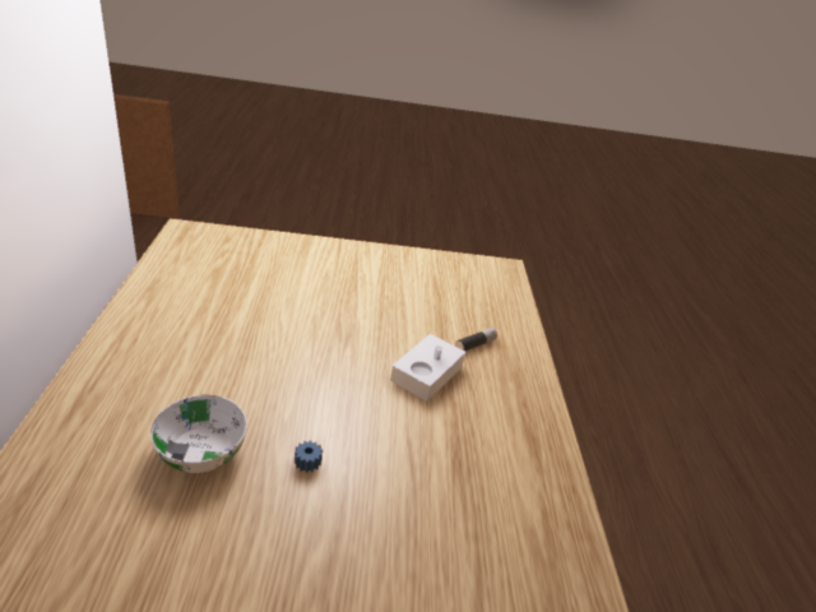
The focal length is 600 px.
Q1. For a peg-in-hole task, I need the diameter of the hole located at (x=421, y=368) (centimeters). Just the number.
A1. 2.8

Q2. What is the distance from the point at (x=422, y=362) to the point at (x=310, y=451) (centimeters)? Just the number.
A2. 19.4

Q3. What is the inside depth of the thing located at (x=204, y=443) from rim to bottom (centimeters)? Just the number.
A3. 3.3

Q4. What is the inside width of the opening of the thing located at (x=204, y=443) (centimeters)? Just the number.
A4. 9.2

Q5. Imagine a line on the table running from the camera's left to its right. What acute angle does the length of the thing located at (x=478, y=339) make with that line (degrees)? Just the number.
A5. 36

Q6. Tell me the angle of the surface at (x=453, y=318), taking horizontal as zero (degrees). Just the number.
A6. 0

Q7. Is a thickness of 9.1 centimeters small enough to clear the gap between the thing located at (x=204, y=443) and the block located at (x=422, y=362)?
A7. Yep

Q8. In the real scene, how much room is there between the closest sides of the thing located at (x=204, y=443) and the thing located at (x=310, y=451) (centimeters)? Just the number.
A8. 5.3

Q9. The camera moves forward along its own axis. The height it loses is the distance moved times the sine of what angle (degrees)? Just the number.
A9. 34

